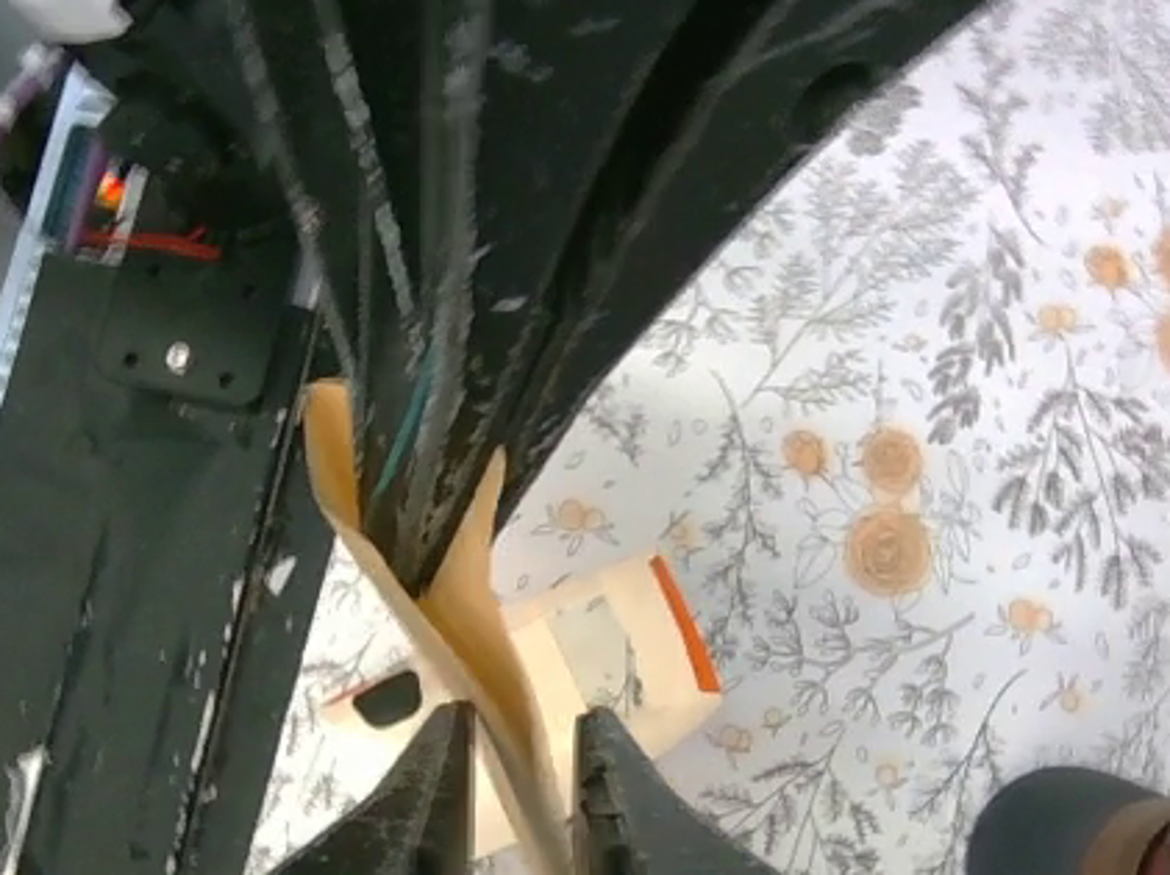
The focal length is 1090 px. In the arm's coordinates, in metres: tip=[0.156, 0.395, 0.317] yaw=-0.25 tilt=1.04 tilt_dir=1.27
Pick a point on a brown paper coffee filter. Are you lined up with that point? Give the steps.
Brown paper coffee filter: pixel (459, 634)
Where the gripper would land if lowered vertically: (458, 758)
Gap right in the picture ~ -0.008 m
Gap up in the picture ~ 0.012 m
Picture right, in the arm's axes = (cos(yaw), sin(yaw)) = (cos(-0.25), sin(-0.25)) = (0.969, -0.247)
Picture up, in the arm's axes = (-sin(yaw), cos(yaw)) = (0.247, 0.969)
Move = gap right * picture right + gap up * picture up = -0.008 * (0.969, -0.247) + 0.012 * (0.247, 0.969) = (-0.005, 0.014) m
New position = tip + move = (0.156, 0.395) + (-0.005, 0.014) = (0.151, 0.409) m
Length of the move = sqrt((-0.005)**2 + 0.014**2) = 0.015 m
Lined up (within 0.02 m)? 0.015 < 0.02, so yes
